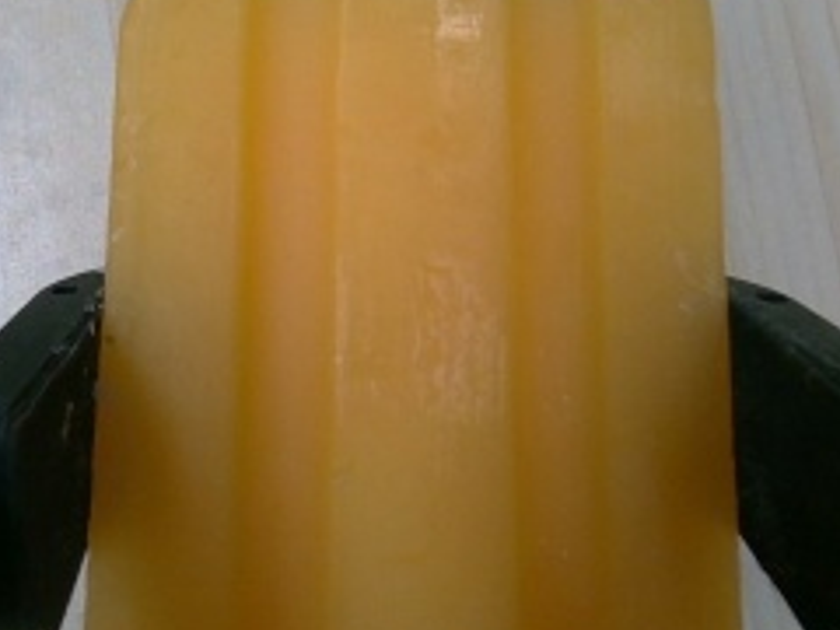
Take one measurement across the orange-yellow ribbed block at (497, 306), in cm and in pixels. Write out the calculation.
Physical size ≈ 6.6 cm
Endpoints: (110, 306), (722, 306)
Size in pixels = 722 - 110 = 612 px
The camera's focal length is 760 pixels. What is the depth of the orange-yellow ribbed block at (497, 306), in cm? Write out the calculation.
Depth = focal length * physical size / size in pixels = 760 * 6.6 / 612 = 8.2 cm
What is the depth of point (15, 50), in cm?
17.5
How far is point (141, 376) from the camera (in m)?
0.081
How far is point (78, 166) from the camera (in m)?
0.172
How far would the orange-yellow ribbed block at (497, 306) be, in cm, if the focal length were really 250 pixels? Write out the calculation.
Depth = focal length * physical size / size in pixels = 250 * 6.6 / 612 = 2.7 cm
